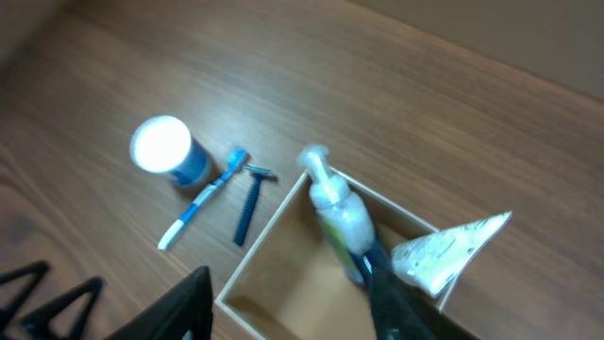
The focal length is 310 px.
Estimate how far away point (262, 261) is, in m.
0.374
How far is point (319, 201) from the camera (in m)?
0.324
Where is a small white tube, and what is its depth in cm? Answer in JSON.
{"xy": [430, 259], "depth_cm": 24.9}
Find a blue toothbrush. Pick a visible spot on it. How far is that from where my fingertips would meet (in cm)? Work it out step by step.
Where the fingertips would meet: at (298, 281), depth ≈ 9.5 cm
Blue toothbrush: at (238, 159), depth ≈ 45.9 cm
Ahead = object depth - fingertip depth = 45.9 - 9.5 = 36.4 cm
Right of the fingertips ≈ -9.1 cm
Down from the fingertips ≈ -5.0 cm
Distance = sqrt(ahead^2 + right^2 + down^2) = sqrt(36.4^2 + (-9.1)^2 + (-5.0)^2) = 37.9 cm
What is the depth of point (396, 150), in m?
0.446
